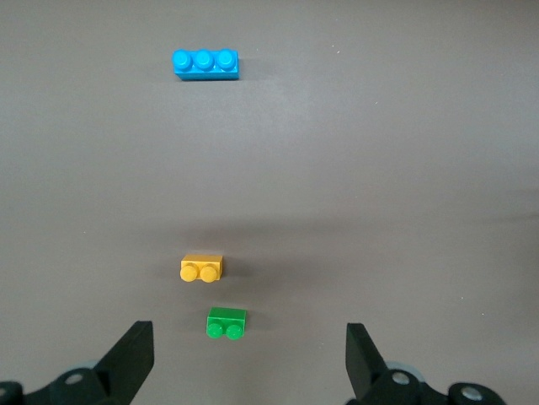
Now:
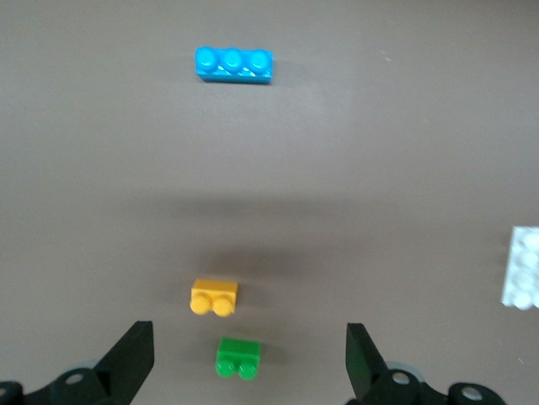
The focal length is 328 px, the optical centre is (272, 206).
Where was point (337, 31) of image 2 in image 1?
[292, 31]
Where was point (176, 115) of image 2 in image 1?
[160, 110]
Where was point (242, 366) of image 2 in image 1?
[229, 328]
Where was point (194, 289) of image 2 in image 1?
[183, 261]
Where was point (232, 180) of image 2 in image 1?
[212, 165]
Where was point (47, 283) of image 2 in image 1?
[54, 266]
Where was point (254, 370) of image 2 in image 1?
[241, 332]
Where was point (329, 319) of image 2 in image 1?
[307, 284]
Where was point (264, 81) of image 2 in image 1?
[232, 76]
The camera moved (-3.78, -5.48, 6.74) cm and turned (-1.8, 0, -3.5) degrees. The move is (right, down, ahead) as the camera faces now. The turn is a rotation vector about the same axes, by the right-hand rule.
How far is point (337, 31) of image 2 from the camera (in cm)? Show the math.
Same point in image 1: (292, 31)
Lens distortion: small
Without the rotation = (292, 31) rotated by (1.8, 0, 3.5) degrees = (304, 19)
Parallax in x = 304 − 337 = -33 px
Pixels from centre = 304 − 272 = 32 px
Depth = (focal length × move right − pixels from centre × move ahead) ÷ parallax = (328 × (-3.78) − 32 × 6.74) ÷ (-33) = (-1239.84 − 215.68) ÷ (-33) = -1455.52 ÷ (-33) = 44.1 cm
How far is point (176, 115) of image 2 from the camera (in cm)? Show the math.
Same point in image 1: (160, 110)
Lens distortion: small
Without the rotation = (160, 110) rotated by (1.8, 0, 3.5) degrees = (165, 92)
Parallax in y = 92 − 115 = -23 px
Pixels from centre = 92 − 206 = -114 px
Depth = (focal length × move down − pixels from centre × move ahead) ÷ parallax = (328 × (-5.48) − (-114) × 6.74) ÷ (-23) = (-1797.44 − (-768.36)) ÷ (-23) = -1029.08 ÷ (-23) = 44.7 cm
